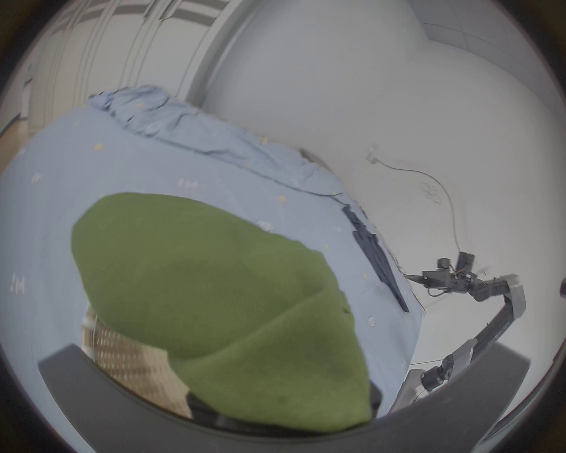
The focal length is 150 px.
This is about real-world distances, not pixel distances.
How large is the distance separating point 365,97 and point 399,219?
1.431 m

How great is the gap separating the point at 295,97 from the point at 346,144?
76.2cm

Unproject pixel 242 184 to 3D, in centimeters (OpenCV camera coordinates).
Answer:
(-12.7, -13.4, 47.0)

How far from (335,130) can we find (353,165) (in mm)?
535

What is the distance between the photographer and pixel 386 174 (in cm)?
115.4

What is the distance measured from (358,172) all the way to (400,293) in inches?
45.98

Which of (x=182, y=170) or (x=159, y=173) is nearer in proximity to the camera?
(x=159, y=173)

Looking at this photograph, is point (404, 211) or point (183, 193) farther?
point (404, 211)

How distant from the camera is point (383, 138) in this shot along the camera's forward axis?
119.0cm

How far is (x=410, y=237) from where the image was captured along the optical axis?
0.945 metres

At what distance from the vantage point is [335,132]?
1.599 meters

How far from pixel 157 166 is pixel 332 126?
182.0 centimetres

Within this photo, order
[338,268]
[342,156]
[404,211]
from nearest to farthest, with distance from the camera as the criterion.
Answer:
1. [338,268]
2. [404,211]
3. [342,156]

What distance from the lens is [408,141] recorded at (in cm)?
98.7

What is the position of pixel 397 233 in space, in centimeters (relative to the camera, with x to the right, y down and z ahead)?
(91.9, 5.8, 103.5)

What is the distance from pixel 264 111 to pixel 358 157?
41.34 inches

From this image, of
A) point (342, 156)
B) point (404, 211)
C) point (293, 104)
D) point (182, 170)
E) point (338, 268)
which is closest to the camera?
point (182, 170)

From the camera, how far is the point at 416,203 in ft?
3.042

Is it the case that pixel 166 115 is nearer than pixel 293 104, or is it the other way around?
pixel 166 115

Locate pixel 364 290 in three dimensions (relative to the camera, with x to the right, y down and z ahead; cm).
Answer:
(29.8, 23.4, 48.8)

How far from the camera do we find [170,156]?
0.356 metres

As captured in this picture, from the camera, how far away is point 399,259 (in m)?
0.990

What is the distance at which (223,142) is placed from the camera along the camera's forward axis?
1.663 ft
